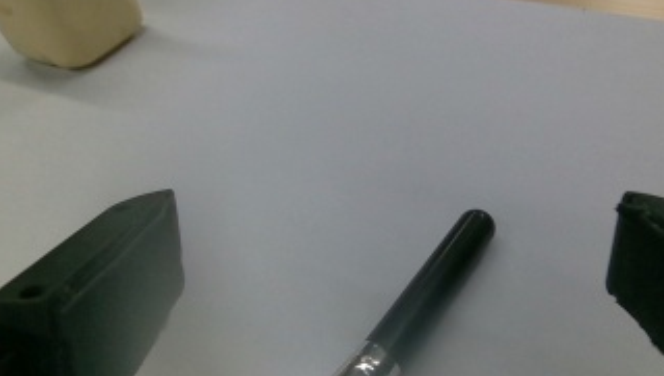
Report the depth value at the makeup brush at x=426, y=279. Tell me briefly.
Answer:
Along the camera's viewing axis, the makeup brush at x=426, y=279 is 18.0 cm out.
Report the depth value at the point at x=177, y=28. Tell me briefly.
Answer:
Along the camera's viewing axis, the point at x=177, y=28 is 37.1 cm out.
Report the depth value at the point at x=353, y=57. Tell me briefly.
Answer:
Along the camera's viewing axis, the point at x=353, y=57 is 31.6 cm out.
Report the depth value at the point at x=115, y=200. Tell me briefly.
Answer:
Along the camera's viewing axis, the point at x=115, y=200 is 24.9 cm out.
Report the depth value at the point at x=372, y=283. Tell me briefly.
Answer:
Along the camera's viewing axis, the point at x=372, y=283 is 19.7 cm out.
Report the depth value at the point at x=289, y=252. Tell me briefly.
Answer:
Along the camera's viewing axis, the point at x=289, y=252 is 21.3 cm out.
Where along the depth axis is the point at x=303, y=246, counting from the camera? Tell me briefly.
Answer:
The point at x=303, y=246 appears at a camera distance of 21.4 cm.
